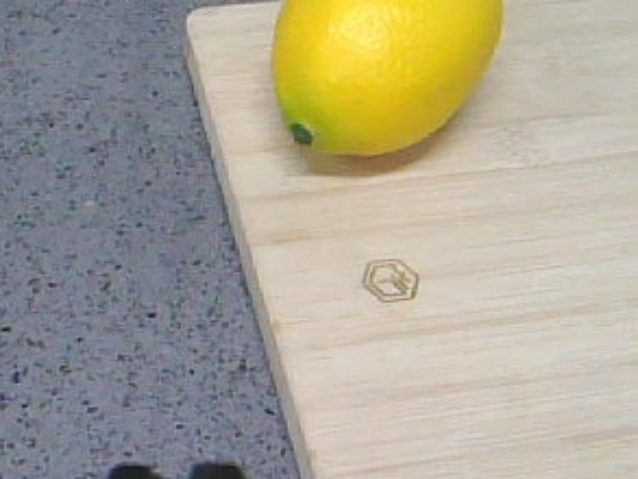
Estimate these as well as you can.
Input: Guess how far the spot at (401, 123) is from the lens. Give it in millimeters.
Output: 337 millimeters
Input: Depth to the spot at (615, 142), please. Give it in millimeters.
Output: 388 millimeters
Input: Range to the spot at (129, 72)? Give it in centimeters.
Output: 40.8 centimeters
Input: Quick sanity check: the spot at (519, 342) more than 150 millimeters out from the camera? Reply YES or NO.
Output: YES
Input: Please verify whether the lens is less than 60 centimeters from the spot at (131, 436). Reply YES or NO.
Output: YES
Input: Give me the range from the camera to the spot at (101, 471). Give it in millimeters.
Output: 301 millimeters
